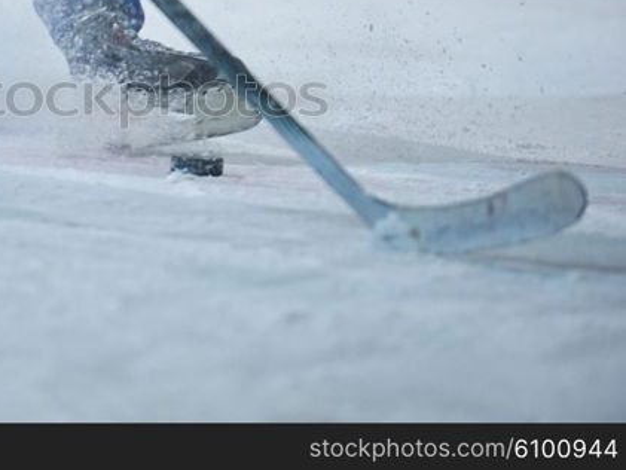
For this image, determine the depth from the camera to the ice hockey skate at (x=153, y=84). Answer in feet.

11.6 feet

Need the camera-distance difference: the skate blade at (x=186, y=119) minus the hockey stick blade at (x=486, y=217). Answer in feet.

1.8 feet

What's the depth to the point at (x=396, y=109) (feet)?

13.7 feet

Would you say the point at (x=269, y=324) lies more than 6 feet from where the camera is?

Yes

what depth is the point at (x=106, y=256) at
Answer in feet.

10.0 feet

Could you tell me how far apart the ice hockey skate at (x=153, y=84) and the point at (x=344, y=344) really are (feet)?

2.7 feet

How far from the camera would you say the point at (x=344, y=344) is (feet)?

9.2 feet

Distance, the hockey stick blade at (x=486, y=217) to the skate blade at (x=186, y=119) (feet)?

2.2 feet

